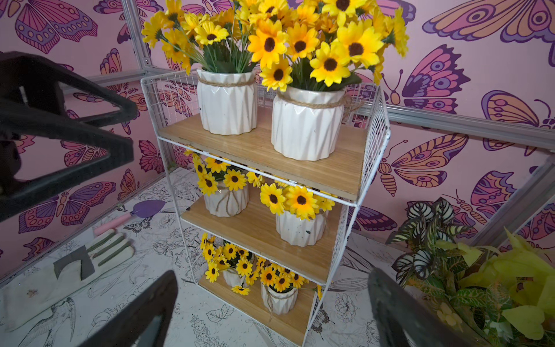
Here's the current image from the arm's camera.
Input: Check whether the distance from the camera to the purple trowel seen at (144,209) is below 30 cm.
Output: no
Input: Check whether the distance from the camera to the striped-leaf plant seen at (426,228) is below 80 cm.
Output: yes
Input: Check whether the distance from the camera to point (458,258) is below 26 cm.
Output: no
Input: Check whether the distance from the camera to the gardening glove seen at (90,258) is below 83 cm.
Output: yes
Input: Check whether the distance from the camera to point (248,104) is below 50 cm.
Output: yes
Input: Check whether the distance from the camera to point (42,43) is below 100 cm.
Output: yes
